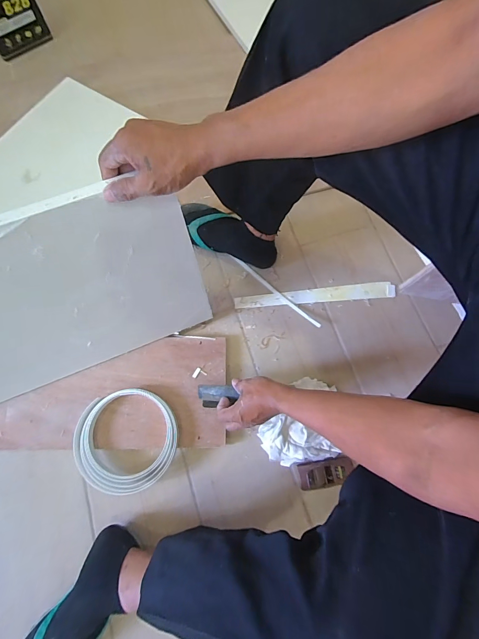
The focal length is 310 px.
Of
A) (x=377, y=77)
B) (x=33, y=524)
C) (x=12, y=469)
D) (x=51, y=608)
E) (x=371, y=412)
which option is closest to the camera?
(x=377, y=77)

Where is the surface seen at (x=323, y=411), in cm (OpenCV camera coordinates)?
(10.7, 11.7, 39.7)

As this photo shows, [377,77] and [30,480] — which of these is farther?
[30,480]

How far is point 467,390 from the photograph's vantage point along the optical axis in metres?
0.32

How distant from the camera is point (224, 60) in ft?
3.07

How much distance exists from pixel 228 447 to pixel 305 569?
1.085 feet

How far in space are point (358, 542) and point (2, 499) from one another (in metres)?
0.66

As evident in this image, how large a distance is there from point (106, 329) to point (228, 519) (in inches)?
18.41

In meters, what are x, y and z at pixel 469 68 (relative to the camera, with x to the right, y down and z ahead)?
(0.169, -0.185, 0.229)

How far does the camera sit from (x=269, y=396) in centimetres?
50.1

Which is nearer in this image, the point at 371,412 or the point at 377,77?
the point at 377,77

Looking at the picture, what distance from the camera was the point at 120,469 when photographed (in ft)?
2.02

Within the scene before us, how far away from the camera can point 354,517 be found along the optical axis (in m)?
0.33

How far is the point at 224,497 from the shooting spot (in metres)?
0.62

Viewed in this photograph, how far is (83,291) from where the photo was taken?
0.72 metres

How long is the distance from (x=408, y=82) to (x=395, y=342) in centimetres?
56.6

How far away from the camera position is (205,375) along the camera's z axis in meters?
0.66

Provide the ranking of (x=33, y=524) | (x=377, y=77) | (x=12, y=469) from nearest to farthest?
(x=377, y=77)
(x=33, y=524)
(x=12, y=469)

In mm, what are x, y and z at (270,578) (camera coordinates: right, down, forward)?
(34, 290, 349)

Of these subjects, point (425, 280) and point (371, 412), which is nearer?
point (371, 412)

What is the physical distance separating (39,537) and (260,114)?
0.76 m

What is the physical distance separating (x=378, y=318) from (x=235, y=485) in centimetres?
47.9

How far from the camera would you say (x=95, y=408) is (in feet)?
2.04
